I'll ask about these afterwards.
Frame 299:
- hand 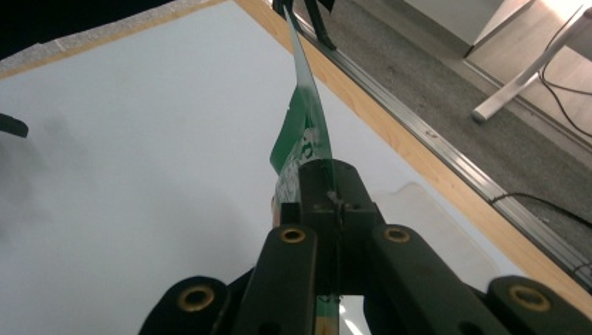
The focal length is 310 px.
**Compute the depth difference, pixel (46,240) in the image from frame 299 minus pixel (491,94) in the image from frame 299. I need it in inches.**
-42.8 inches.

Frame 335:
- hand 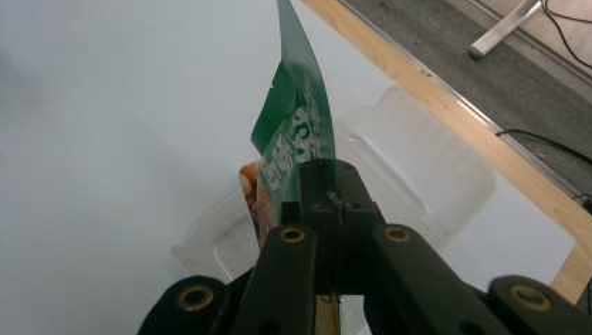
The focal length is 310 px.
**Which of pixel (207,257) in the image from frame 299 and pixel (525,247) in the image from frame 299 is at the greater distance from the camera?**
Pixel (525,247) in the image from frame 299.

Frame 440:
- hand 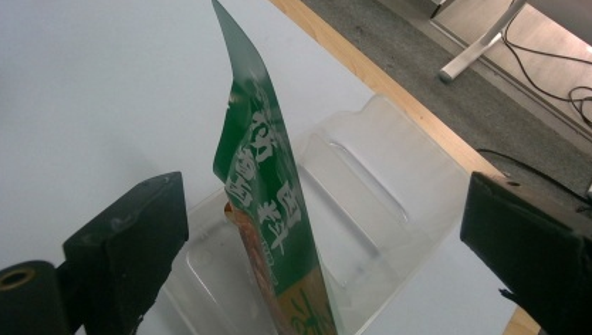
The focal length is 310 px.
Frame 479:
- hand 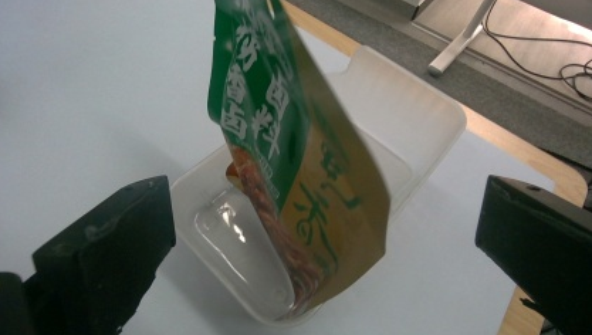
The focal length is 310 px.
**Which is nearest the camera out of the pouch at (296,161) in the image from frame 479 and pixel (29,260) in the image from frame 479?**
The pouch at (296,161) in the image from frame 479.

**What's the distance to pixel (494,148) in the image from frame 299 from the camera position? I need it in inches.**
50.4 inches.

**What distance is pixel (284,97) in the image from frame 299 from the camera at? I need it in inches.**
18.5 inches.

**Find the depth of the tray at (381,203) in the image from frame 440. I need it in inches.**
13.2 inches.

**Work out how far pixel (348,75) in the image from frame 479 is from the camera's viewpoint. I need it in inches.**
12.8 inches.

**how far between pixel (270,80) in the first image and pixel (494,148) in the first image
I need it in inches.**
46.6 inches.

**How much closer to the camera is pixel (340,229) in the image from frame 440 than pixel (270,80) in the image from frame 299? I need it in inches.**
6.4 inches.

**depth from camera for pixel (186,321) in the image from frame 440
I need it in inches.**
10.3 inches.

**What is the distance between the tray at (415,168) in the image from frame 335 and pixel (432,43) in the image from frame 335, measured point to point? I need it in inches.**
45.4 inches.

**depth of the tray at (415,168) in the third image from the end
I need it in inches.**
13.4 inches.

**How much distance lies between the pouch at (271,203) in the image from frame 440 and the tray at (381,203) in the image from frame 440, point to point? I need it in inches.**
8.2 inches.

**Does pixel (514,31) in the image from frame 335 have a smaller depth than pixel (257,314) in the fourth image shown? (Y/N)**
N.

